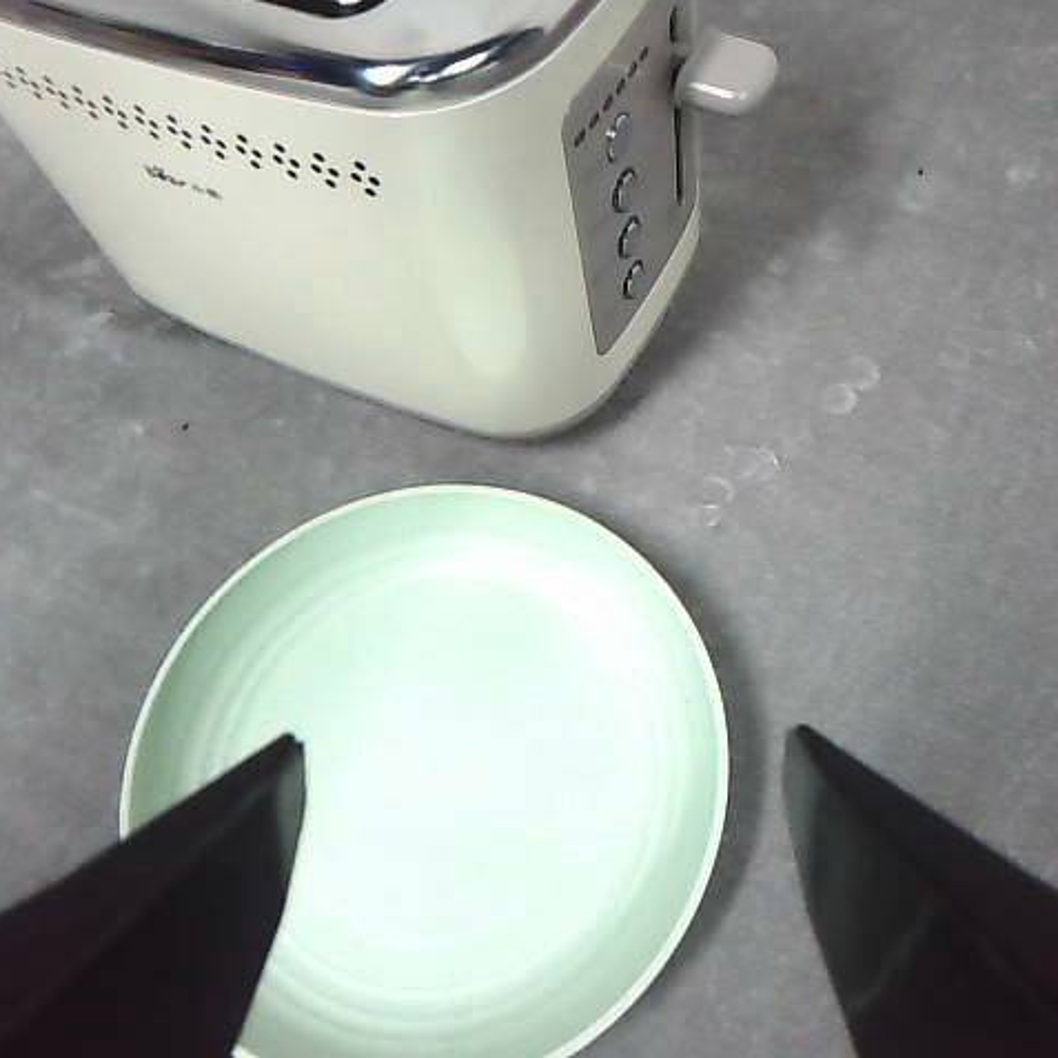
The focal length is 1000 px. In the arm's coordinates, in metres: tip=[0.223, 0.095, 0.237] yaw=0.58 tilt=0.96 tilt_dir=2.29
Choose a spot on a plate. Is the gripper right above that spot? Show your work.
Plate: pixel (460, 746)
Spot straight below the gripper: (678, 1006)
Error right in the picture ≈ -0.070 m
Error up in the picture ≈ 0.082 m
Picture right, in the arm's axes = (cos(yaw), sin(yaw)) = (cos(0.58), sin(0.58)) = (0.836, 0.548)
Picture up, in the arm's axes = (-sin(yaw), cos(yaw)) = (-0.548, 0.836)
Move = error right × picture right + error up × picture up = -0.070 × (0.836, 0.548) + 0.082 × (-0.548, 0.836) = (-0.103, 0.030) m
Goal = tip + move = (0.223, 0.095) + (-0.103, 0.030) = (0.120, 0.125) m
Distance to move = √((-0.103)² + 0.030²) = 0.107 m
Lined up (within 0.02 m)? 0.107 ≥ 0.02, so no
